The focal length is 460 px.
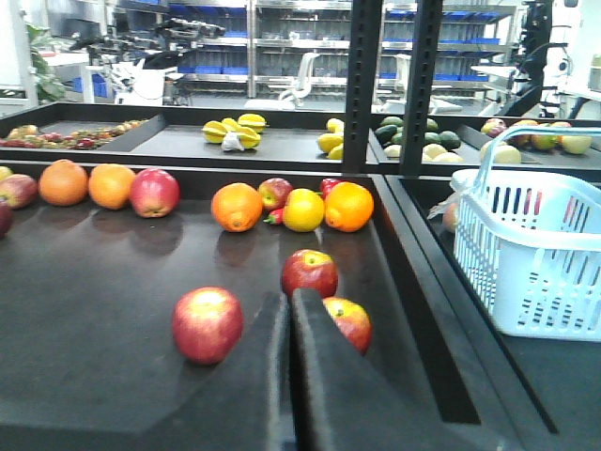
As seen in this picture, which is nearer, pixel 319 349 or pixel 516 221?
pixel 319 349

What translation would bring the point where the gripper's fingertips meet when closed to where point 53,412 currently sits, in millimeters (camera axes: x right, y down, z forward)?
(-214, 157, 306)

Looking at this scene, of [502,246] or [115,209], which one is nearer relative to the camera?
[502,246]

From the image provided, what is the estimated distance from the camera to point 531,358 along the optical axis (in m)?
0.544

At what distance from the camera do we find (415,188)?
99.6cm

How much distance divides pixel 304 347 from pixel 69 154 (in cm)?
115.4

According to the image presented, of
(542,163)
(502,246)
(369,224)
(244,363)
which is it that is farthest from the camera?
(542,163)

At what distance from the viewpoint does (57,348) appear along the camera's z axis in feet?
1.770

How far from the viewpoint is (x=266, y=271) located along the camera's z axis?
2.399 feet

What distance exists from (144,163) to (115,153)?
7.2cm

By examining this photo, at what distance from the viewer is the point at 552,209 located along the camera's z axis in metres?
0.751

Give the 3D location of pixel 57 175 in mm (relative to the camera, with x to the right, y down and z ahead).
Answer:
(-465, -63, 942)

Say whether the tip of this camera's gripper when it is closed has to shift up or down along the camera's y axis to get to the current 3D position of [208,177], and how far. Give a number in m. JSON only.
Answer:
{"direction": "up", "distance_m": 0.094}

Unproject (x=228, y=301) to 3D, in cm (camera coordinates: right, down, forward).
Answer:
(-6.7, 10.5, 51.6)

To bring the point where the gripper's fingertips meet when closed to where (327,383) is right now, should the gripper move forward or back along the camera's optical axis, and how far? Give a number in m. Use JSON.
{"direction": "back", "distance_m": 0.044}

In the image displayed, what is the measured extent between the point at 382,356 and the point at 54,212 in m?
0.722

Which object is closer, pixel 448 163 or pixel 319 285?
pixel 319 285

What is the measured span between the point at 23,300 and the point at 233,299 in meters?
0.317

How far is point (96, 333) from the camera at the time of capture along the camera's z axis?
1.870ft

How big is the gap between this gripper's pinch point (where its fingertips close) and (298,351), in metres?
0.017

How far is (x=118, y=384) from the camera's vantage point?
0.486m

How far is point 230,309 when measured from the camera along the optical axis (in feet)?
1.669

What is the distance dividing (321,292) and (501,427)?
25.9 cm

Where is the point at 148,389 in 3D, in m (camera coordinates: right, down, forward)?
(-0.144, 0.188, 0.481)

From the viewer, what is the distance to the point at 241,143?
1.449 meters

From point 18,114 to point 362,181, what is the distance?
123.1 cm

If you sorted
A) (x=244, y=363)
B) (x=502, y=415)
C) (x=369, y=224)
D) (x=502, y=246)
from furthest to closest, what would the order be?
(x=369, y=224), (x=502, y=246), (x=502, y=415), (x=244, y=363)
